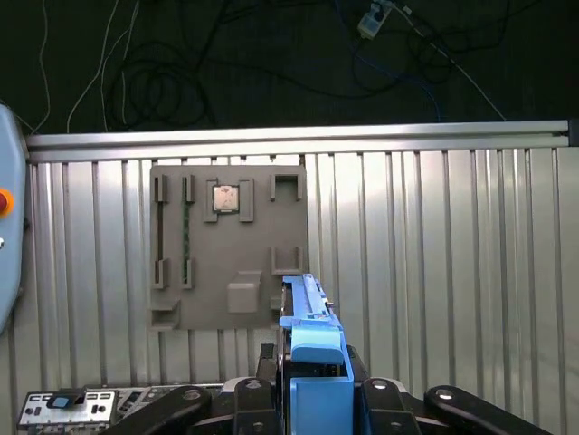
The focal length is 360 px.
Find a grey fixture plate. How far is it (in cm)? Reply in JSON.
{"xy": [227, 273], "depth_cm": 47.6}
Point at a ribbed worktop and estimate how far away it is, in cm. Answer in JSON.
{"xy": [434, 273], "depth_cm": 49.8}
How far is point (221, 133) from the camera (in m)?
0.48
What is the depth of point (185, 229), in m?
0.47
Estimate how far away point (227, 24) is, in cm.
131.7
